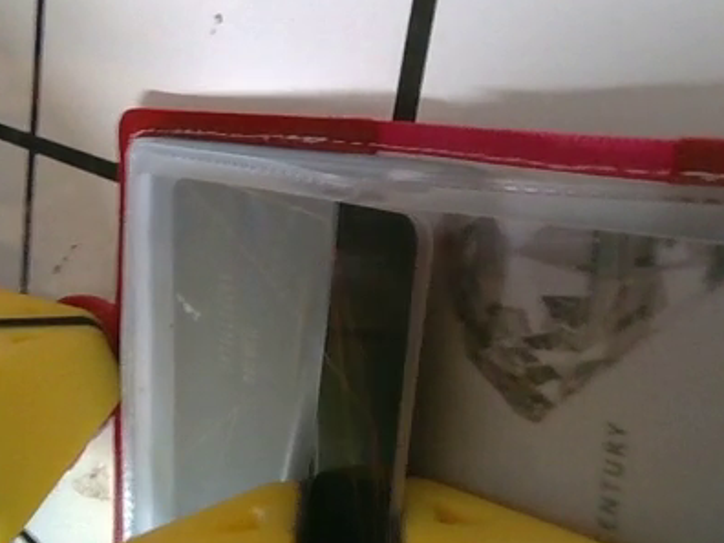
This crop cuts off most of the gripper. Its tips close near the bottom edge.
<question>What left-right and up-down translation of the end effector aligns it with the pale VIP credit card at pixel (682, 401), leaving depth alone in millimeters?</question>
<answer>31 millimetres right, then 30 millimetres up.</answer>
